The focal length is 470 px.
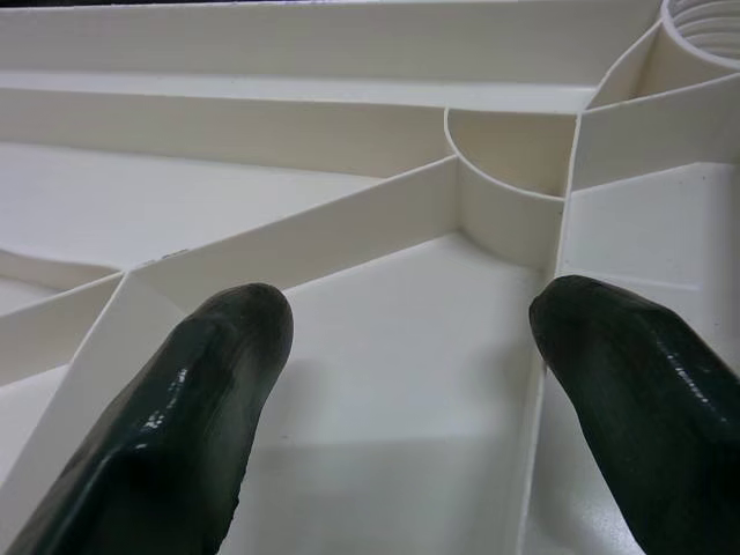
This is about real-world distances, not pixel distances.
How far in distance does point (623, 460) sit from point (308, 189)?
141 millimetres

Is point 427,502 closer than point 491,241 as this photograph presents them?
Yes

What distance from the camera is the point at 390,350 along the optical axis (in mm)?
131

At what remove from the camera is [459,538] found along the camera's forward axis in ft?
0.33

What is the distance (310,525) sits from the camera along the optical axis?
107 millimetres

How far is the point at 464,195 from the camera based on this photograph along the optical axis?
134 mm

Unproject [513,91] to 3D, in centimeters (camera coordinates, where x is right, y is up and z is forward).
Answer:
(5.3, 7.0, 17.9)

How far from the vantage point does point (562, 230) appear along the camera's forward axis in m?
0.12

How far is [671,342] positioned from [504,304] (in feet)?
0.23

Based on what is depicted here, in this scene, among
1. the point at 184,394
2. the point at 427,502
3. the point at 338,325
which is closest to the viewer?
the point at 184,394

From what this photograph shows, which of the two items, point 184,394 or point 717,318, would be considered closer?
point 184,394

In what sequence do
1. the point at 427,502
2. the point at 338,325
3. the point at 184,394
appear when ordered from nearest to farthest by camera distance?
the point at 184,394, the point at 427,502, the point at 338,325

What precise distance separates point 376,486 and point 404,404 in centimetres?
2.1

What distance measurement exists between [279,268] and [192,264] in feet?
0.09

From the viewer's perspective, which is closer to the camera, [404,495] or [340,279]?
[404,495]

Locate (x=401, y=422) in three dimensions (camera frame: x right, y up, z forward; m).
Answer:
(0.006, -0.037, 0.118)

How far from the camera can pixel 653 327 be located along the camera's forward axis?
0.212ft

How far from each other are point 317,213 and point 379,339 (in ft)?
0.14

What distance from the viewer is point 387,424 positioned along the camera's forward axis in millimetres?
118

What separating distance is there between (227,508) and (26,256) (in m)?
0.14

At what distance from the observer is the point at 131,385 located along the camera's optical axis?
0.06 metres

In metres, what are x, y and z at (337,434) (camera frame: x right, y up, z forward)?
(-0.010, -0.041, 0.119)

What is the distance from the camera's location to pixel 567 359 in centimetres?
8.7
